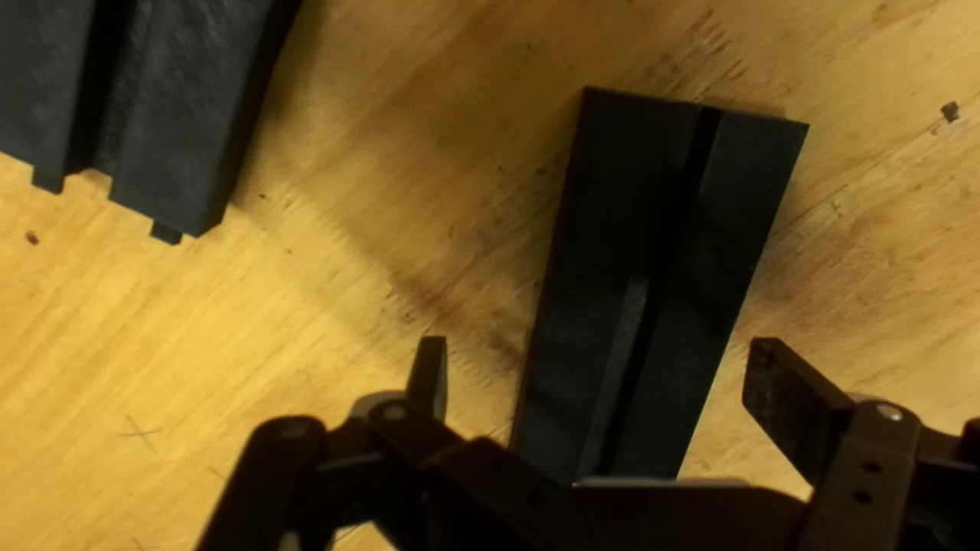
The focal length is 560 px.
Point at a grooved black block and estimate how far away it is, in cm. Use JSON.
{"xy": [678, 165], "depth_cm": 16.5}
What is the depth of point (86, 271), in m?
0.197
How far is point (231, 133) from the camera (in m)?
0.150
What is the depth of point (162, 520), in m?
0.245
